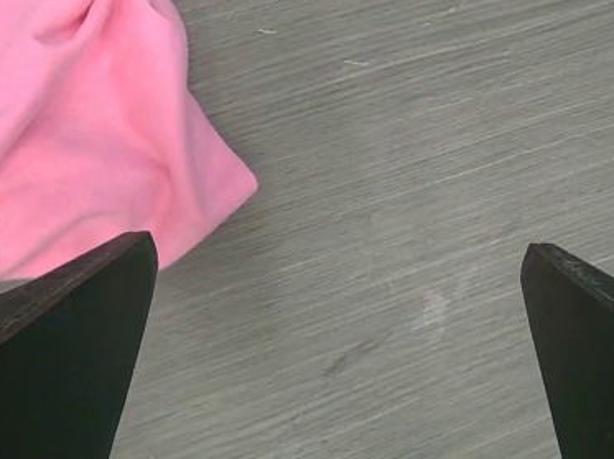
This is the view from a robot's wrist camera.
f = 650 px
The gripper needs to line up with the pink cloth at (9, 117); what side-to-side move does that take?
Estimate: 5 inches left.
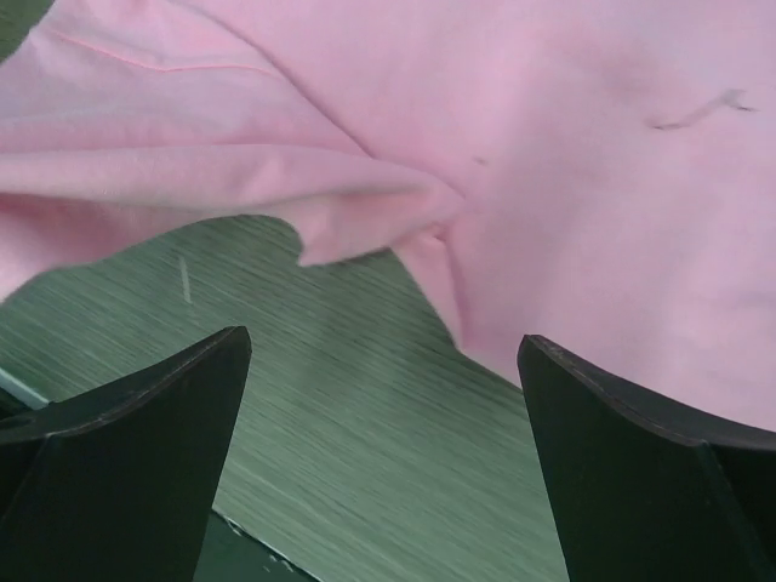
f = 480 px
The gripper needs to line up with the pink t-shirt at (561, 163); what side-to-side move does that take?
Estimate: 3 inches right.
